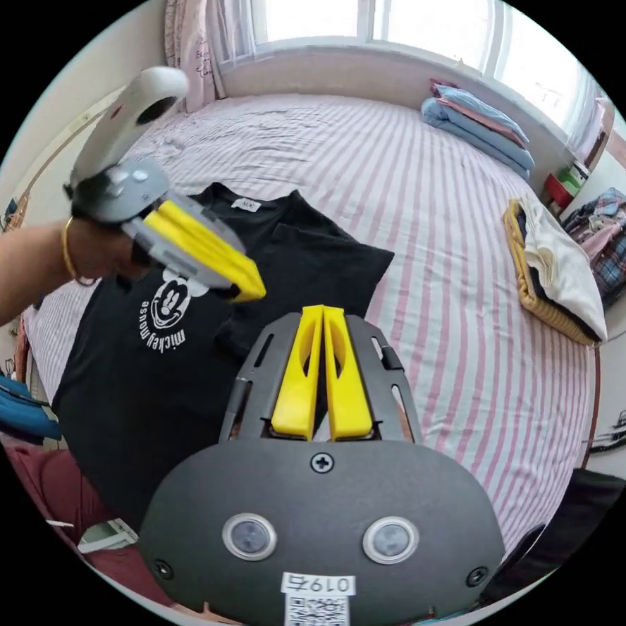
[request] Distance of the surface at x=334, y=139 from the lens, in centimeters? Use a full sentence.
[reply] From the lens, the surface at x=334, y=139 is about 53.5 centimeters away.
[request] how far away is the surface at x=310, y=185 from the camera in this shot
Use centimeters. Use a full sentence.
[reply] The z-distance from the camera to the surface at x=310, y=185 is 43.0 centimeters.
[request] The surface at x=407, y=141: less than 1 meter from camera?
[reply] Yes.
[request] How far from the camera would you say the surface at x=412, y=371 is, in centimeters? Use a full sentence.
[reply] The surface at x=412, y=371 appears at a camera distance of 27.1 centimeters.
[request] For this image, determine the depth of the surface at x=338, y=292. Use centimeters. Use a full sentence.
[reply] Relative to the camera, the surface at x=338, y=292 sits at a depth of 31.7 centimeters.
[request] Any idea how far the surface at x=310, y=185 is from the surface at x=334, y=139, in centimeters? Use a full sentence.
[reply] Taking depth into account, the surface at x=310, y=185 and the surface at x=334, y=139 are 32.7 centimeters apart.
